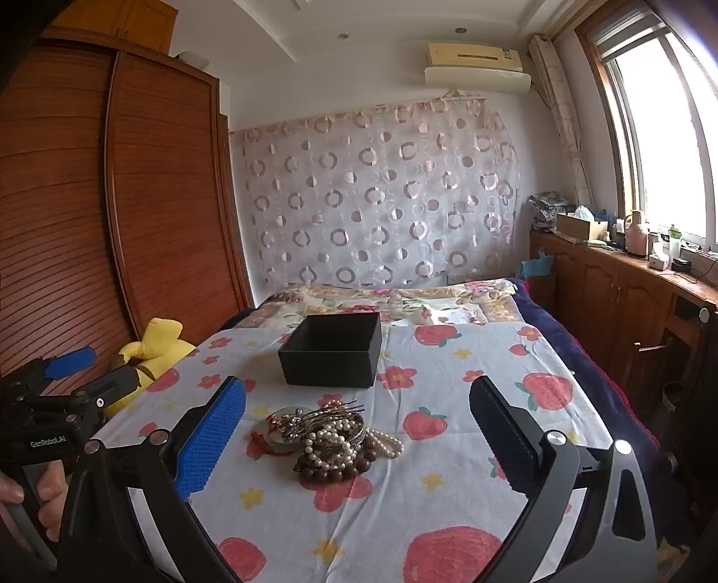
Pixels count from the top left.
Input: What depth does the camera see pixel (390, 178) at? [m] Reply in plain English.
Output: Measured from the camera, pixel (390, 178) is 2.01 m away.
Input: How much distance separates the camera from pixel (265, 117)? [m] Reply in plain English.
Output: Measured from the camera, pixel (265, 117) is 1.95 m away.
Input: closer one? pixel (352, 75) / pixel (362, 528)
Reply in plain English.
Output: Of pixel (362, 528) and pixel (352, 75), the one nearer the lens is pixel (362, 528).
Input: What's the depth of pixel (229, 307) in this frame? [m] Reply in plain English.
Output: The distance from the camera to pixel (229, 307) is 1.37 m.
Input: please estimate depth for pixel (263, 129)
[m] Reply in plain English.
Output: From the viewpoint of this photo, pixel (263, 129) is 1.98 m away.
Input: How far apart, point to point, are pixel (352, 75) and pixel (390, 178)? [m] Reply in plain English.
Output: Pixel (352, 75) and pixel (390, 178) are 1.01 m apart.
